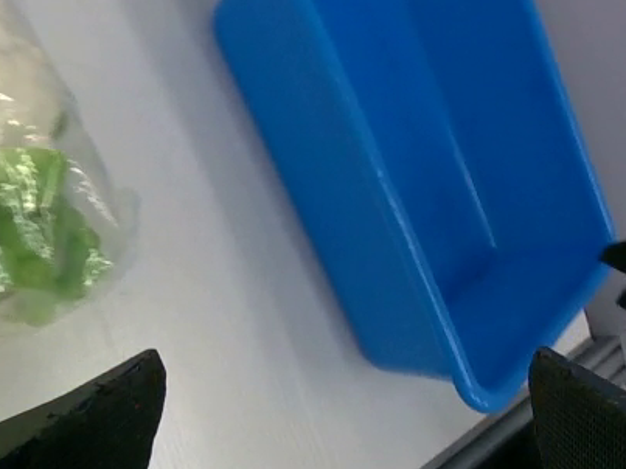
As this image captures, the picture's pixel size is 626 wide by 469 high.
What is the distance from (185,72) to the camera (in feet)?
1.548

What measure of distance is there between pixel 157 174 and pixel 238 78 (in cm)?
10.4

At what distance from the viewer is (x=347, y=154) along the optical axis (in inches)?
16.71

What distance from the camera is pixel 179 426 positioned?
0.408 meters

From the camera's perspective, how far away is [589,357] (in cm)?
78.9

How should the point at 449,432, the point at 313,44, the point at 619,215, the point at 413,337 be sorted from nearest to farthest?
1. the point at 313,44
2. the point at 413,337
3. the point at 449,432
4. the point at 619,215

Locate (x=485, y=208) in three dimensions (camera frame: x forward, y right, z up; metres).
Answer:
(0.680, 0.195, 0.029)

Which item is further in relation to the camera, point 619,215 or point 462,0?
point 619,215

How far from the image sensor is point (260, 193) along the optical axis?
0.493 metres

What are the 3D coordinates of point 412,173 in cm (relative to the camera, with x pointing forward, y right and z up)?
(61.8, 10.1, 6.1)

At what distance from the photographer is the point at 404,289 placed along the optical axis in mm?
437

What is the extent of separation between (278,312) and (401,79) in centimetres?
29.3

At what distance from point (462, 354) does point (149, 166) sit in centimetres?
25.6

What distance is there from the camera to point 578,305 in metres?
0.545

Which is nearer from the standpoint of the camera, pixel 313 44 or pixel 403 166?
pixel 313 44

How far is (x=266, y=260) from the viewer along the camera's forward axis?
1.582 feet

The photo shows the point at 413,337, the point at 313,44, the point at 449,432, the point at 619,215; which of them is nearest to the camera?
the point at 313,44

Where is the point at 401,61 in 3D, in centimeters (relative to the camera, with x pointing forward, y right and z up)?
(63.8, 9.2, 17.7)

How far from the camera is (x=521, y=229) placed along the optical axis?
2.185 feet

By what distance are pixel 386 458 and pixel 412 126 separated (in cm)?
33.1

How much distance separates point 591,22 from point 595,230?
0.317 m

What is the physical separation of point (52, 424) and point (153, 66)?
39.6 centimetres

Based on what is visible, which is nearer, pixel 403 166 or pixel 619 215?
pixel 403 166
